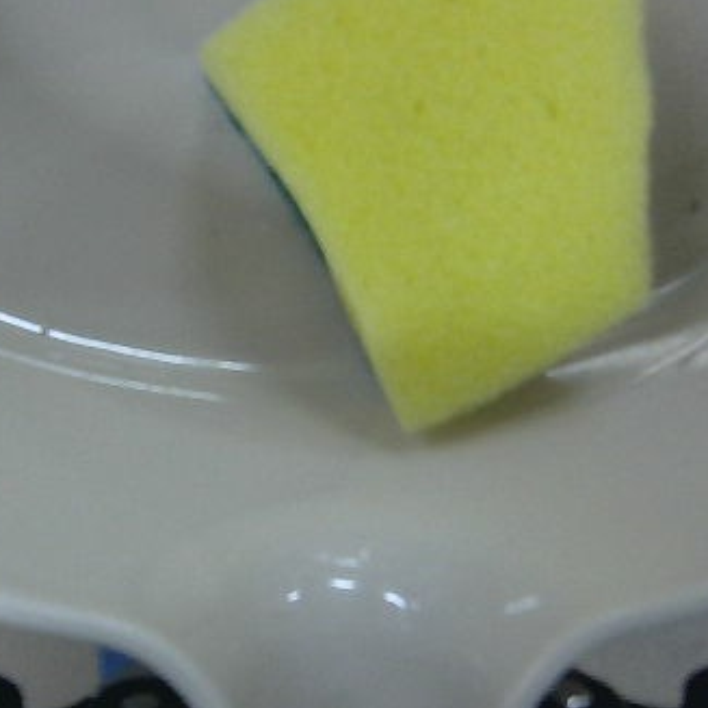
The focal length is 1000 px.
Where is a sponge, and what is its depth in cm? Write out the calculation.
Location: (473, 139)
Edge pixels: (309, 227), (644, 41)
Span in pixels = sqrt((644 - 309)**2 + (227 - 41)**2) = 383 px
Real span ~ 5.2 cm
Depth = focal length * real span / span in pixels = 1000 * 5.2 / 383 = 13.6 cm
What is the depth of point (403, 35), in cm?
13.6
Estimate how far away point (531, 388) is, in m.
0.162
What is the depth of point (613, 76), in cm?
13.6
